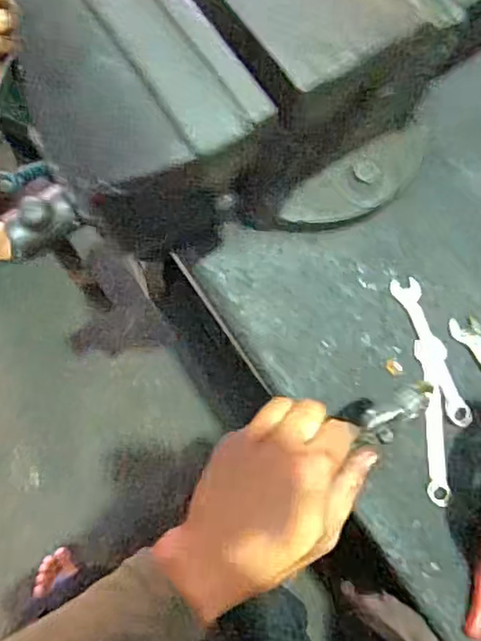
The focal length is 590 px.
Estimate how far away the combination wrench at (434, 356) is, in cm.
55.5
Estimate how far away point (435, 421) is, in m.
0.536
